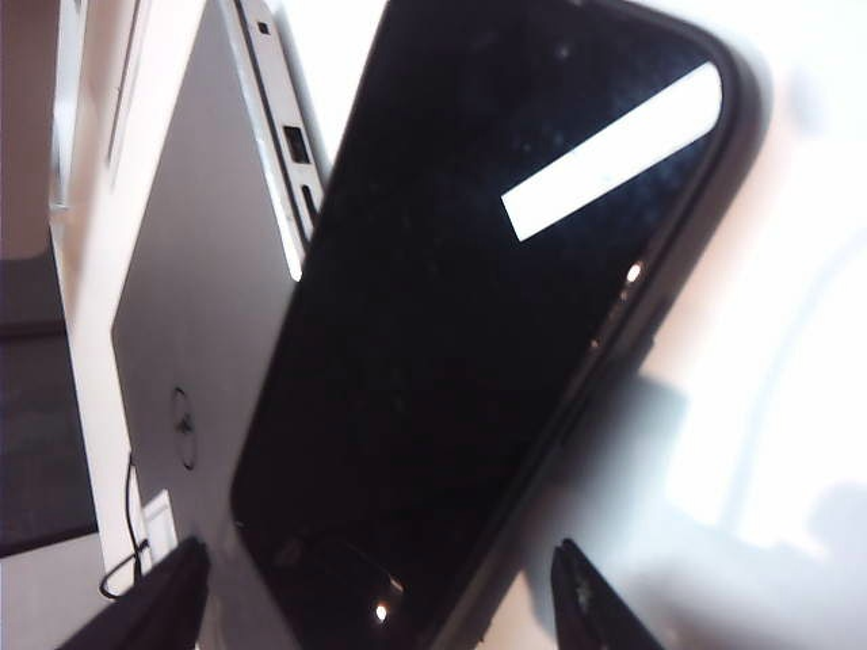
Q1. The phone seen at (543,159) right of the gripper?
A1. Yes

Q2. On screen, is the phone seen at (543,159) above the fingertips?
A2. Yes.

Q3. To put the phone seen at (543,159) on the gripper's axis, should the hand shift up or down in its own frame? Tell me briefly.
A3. Move the gripper up.

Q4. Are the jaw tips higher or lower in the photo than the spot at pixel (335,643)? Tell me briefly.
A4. In the photo, the jaw tips appear higher than the spot at pixel (335,643).

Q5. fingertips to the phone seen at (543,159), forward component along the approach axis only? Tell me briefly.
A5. Looks like 1.6 inches.

